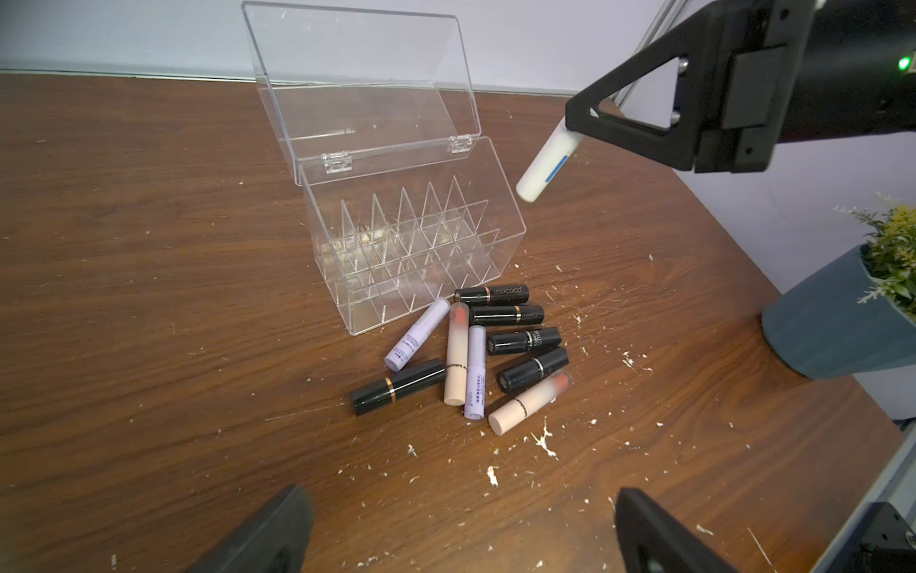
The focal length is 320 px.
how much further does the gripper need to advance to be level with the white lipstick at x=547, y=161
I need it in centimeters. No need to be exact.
18 cm more.
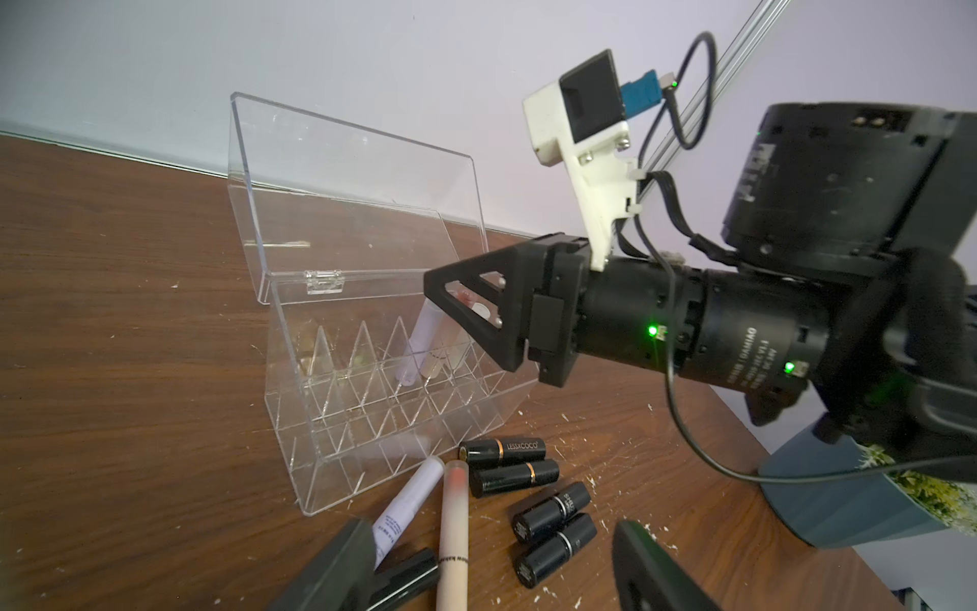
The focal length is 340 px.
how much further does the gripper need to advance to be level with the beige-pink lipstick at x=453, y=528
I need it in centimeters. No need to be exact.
8 cm more.
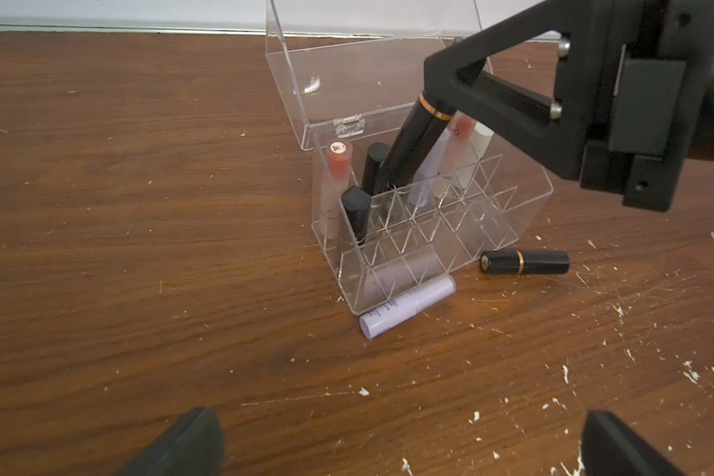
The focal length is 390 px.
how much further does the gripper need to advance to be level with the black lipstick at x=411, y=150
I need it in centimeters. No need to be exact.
14 cm more.
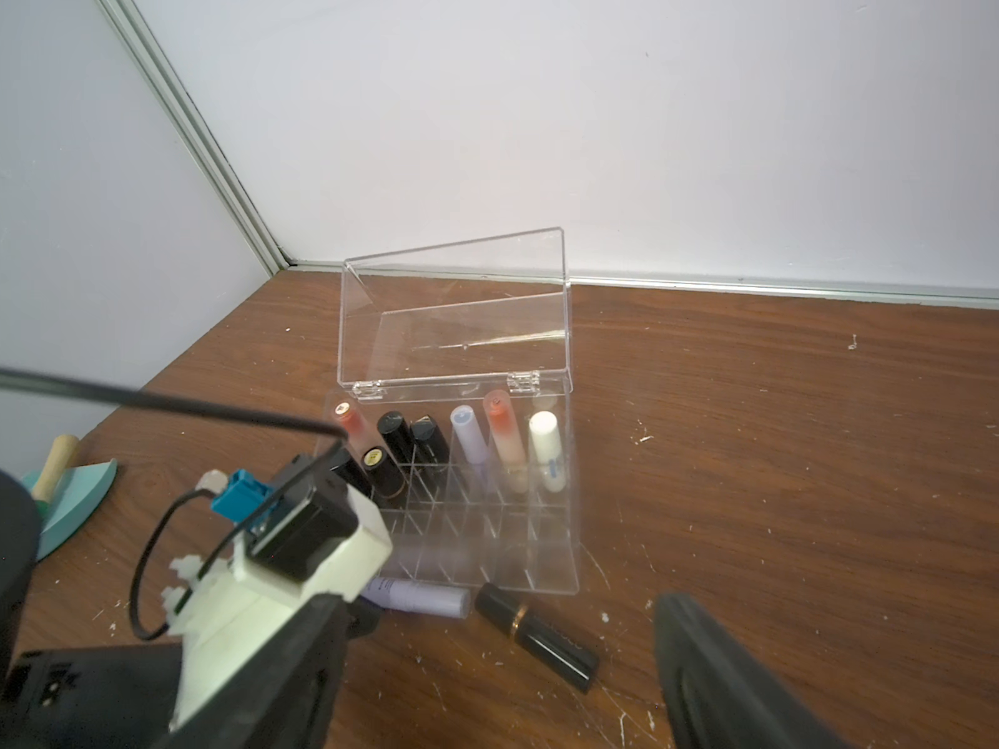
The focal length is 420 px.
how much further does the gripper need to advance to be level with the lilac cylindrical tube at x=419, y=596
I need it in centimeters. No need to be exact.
13 cm more.
